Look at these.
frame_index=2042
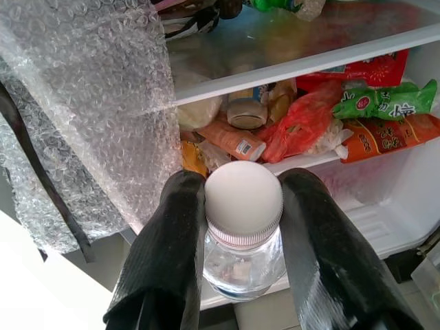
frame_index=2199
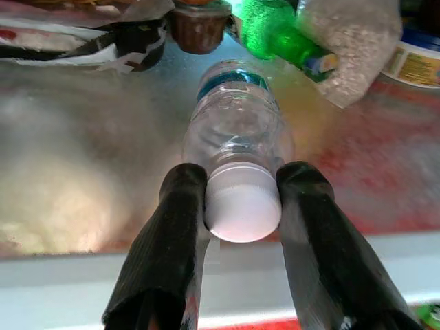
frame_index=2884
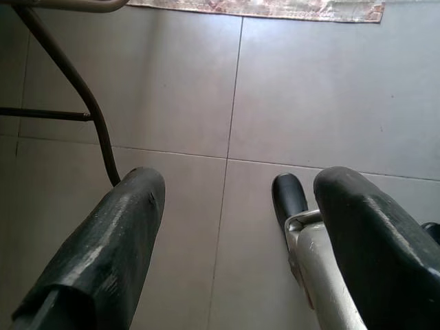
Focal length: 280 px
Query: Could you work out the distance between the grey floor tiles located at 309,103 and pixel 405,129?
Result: 0.214 m
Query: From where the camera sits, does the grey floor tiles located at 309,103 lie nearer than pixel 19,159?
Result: yes
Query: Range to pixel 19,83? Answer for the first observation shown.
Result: 0.206 m
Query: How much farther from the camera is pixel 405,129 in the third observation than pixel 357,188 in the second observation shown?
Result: 0.384 m
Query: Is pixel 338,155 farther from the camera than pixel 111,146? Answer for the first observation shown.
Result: yes
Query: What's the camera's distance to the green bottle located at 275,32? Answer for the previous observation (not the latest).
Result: 0.264 m
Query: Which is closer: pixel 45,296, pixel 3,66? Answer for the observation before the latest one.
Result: pixel 45,296
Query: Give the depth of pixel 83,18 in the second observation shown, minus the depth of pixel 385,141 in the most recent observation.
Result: -0.381 m
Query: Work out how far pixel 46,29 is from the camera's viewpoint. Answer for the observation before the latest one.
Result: 0.229 m
